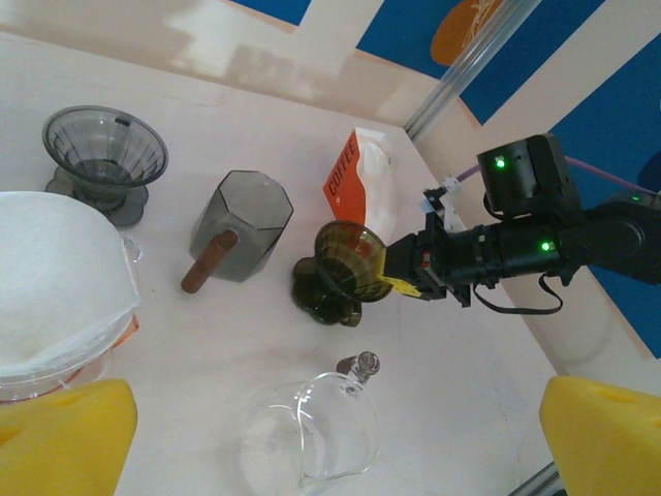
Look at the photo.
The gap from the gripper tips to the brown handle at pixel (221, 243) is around 11.6 inches.
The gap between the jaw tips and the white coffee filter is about 8.4 inches.
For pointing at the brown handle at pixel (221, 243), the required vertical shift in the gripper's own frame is down.
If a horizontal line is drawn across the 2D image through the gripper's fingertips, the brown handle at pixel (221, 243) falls above it.
